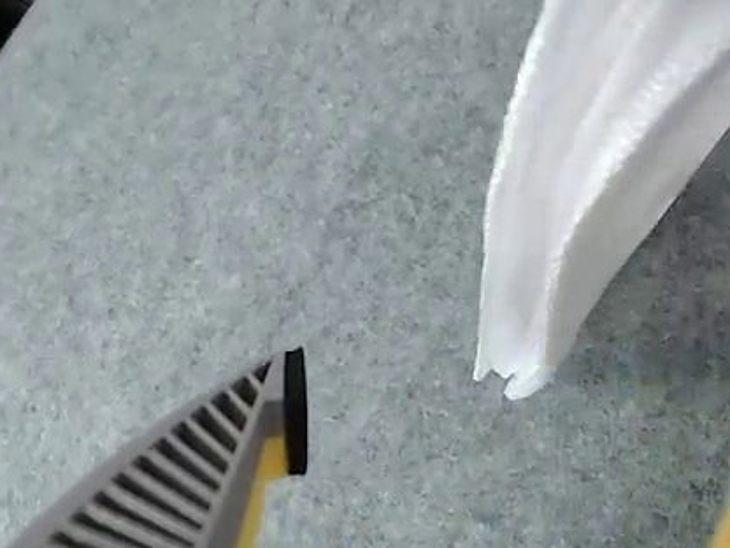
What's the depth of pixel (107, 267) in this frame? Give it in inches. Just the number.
16.0
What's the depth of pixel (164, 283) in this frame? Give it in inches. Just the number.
15.4
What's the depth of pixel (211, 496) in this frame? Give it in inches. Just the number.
3.8
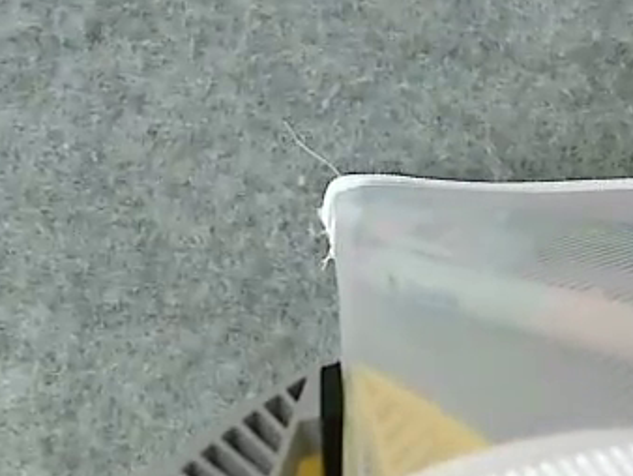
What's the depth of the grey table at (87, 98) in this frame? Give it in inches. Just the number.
11.1
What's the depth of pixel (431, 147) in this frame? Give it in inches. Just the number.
11.1
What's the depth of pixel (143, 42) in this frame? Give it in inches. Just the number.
11.1
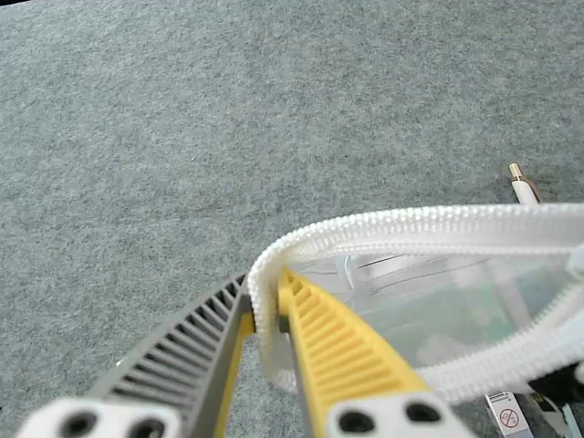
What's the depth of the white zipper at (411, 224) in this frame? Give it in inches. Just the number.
4.5
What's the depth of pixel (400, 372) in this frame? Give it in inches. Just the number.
3.3
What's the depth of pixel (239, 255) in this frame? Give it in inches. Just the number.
11.3
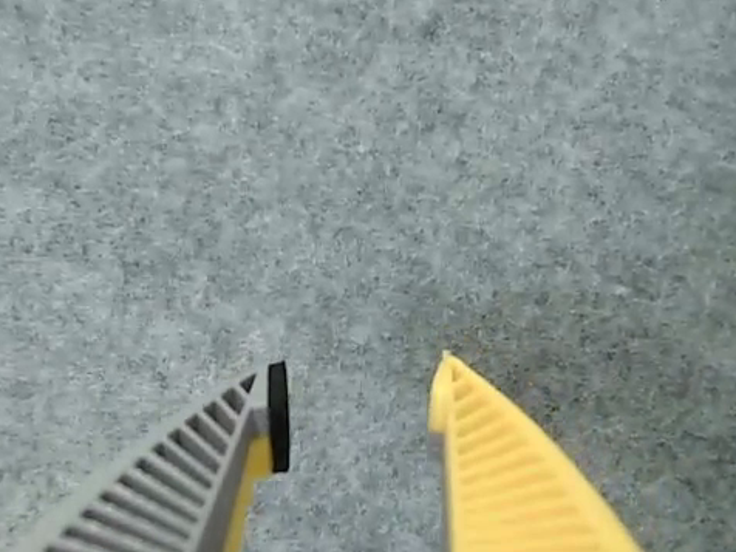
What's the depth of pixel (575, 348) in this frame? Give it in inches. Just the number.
7.6
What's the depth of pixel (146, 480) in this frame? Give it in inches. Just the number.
3.7
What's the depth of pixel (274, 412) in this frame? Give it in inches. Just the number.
4.8
